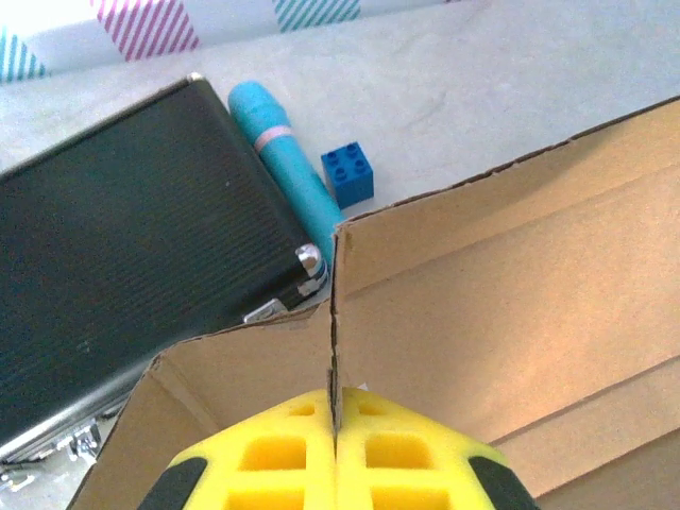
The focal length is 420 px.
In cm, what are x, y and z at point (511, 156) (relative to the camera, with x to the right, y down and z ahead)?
(15.0, -8.4, 35.2)

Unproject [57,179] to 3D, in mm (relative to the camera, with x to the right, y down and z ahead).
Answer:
(-207, -58, 310)

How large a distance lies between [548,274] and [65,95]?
19.44 inches

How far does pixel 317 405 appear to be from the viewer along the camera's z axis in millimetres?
82

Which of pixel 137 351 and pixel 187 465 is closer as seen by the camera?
pixel 187 465

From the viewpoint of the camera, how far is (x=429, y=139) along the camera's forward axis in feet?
1.203

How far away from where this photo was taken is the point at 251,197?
0.937ft

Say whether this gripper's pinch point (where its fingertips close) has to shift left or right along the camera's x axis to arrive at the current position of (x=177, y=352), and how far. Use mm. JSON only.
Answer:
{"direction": "left", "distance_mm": 66}

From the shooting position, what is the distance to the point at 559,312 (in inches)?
7.48

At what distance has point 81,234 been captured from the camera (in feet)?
0.950

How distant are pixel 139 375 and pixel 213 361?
108 mm

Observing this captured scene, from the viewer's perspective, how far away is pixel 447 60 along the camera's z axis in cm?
40.0

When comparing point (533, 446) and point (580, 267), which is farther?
point (533, 446)

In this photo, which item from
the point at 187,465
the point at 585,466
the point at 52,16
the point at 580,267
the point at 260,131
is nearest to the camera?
the point at 187,465

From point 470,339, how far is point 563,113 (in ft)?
0.926

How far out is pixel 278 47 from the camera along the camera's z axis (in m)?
0.431

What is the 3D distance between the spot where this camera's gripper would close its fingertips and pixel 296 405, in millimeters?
15

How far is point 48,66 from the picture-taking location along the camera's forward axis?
1.490ft

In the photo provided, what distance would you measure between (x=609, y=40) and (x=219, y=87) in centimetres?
37.7

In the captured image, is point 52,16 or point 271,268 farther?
point 52,16

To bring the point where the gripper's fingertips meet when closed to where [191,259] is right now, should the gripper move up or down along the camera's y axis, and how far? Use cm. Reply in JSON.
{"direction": "up", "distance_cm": 3.3}

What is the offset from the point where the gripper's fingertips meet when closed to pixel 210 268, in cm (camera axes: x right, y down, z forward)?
(-8.0, -2.8, 17.6)

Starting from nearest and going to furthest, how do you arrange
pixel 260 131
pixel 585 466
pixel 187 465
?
pixel 187 465 → pixel 585 466 → pixel 260 131

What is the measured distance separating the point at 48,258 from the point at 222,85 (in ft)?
0.771

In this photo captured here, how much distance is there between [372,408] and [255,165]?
0.805 feet

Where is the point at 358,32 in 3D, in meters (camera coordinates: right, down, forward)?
(0.025, -0.231, 0.427)

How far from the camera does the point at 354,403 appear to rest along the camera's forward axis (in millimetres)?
83
